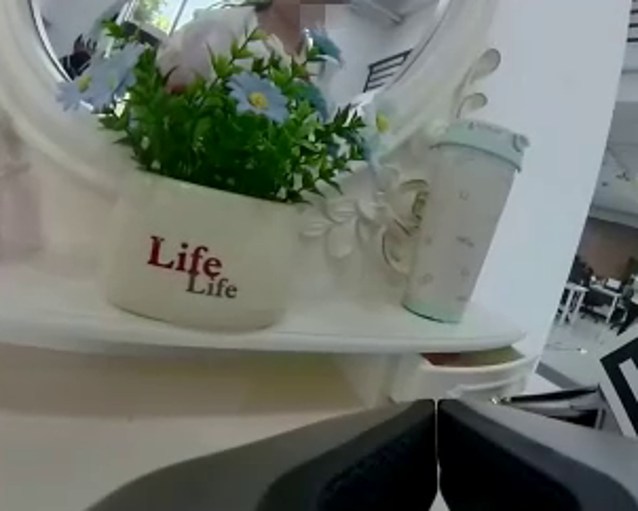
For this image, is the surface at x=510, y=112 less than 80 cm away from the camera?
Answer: Yes.
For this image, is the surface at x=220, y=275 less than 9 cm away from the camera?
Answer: No.
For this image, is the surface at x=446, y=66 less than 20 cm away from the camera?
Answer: No.
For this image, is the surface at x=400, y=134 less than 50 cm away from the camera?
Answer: Yes.
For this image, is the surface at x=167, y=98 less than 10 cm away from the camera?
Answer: No.
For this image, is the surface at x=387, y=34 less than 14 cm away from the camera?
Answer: No.
